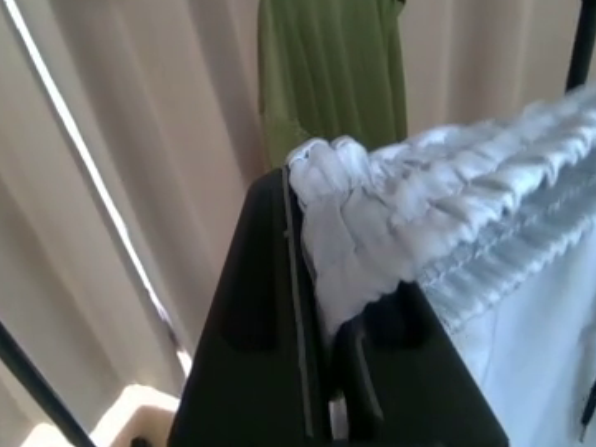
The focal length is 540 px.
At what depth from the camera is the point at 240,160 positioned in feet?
2.748

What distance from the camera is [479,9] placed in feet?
2.915

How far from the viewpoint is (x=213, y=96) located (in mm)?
754

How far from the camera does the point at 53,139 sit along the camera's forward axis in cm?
68.5

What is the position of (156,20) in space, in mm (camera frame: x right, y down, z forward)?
(-181, -259, 665)

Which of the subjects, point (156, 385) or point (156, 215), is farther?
point (156, 385)

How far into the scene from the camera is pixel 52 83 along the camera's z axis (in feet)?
2.087

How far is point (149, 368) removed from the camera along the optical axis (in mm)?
1042

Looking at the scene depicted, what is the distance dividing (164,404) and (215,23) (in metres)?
0.774

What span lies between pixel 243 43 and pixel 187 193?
24.9 centimetres

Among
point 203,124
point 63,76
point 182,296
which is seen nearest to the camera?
point 63,76

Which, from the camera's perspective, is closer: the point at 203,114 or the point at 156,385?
the point at 203,114

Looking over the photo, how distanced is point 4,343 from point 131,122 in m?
0.340

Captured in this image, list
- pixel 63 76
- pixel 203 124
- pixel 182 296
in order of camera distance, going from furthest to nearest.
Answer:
pixel 182 296 > pixel 203 124 > pixel 63 76

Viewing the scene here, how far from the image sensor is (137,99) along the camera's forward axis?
718mm

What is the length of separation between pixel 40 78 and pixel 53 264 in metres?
0.336

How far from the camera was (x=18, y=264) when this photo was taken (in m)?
0.793

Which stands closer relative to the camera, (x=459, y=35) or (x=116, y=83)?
(x=116, y=83)

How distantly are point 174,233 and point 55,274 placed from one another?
0.206 meters

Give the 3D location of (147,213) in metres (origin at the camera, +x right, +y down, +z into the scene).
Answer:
(-0.231, -0.017, 0.811)

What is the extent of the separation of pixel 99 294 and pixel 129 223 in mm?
172

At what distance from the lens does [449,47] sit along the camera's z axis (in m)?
0.902

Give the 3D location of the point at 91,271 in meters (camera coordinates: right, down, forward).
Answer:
(-0.337, 0.077, 0.858)
